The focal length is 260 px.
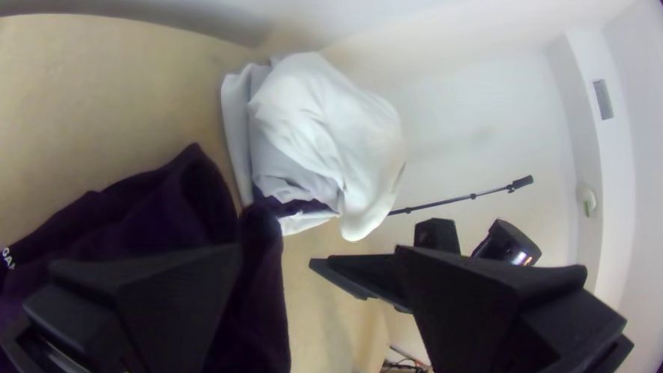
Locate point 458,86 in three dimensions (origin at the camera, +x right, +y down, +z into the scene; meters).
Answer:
(0.590, -0.453, 1.027)

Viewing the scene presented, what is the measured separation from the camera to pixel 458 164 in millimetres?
1203

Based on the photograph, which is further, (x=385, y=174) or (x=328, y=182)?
(x=385, y=174)

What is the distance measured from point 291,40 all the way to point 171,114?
59.7cm

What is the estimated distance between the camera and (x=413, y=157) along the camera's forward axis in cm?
121.4

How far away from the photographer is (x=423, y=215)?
1.17m

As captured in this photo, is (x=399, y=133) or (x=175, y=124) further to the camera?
(x=399, y=133)

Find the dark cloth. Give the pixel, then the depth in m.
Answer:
(136,210), 0.139 m

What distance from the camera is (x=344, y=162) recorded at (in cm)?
31.2

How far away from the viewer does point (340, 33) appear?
737 millimetres

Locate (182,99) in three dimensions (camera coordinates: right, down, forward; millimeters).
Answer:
(-159, -94, 235)

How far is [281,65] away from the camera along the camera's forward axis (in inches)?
11.25

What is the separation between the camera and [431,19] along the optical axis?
0.69m

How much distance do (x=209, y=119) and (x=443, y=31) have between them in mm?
869

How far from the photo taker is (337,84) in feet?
1.05

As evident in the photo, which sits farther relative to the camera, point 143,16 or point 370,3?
point 370,3

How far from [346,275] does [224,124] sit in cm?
22.2
